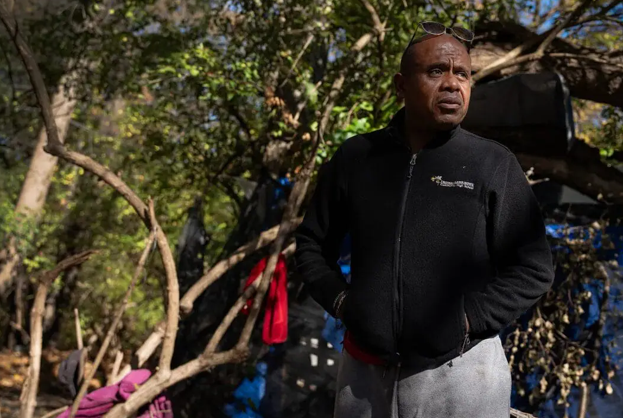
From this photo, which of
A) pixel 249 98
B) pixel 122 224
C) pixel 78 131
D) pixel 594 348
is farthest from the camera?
pixel 78 131

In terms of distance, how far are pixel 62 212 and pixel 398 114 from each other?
13134 millimetres

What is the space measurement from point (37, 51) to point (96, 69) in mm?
806

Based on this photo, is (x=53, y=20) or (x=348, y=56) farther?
(x=53, y=20)

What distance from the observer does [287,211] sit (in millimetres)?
4272

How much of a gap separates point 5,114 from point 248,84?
5862mm

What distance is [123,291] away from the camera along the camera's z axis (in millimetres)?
11465

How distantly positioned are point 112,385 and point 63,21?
4.95m

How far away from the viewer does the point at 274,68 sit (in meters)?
5.84

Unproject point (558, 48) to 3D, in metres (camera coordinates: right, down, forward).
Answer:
(2.13, -1.38, 5.81)

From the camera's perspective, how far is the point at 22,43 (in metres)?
4.37

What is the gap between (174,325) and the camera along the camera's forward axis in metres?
3.98

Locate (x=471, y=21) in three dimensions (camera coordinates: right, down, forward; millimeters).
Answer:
(1293, -1508, 5425)

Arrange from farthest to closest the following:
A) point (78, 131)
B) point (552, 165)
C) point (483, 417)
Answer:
point (78, 131) > point (552, 165) > point (483, 417)

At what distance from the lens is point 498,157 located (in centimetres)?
209

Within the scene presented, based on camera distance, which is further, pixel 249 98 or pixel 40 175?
pixel 40 175

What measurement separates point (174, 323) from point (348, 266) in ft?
3.99

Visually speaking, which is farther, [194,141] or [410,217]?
[194,141]

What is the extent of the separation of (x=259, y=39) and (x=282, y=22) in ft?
0.85

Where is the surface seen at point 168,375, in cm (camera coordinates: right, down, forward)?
(-83, 97, 386)

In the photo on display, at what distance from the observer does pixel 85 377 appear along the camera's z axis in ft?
13.0

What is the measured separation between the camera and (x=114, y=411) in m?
3.74

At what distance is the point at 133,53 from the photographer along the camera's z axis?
8.11m
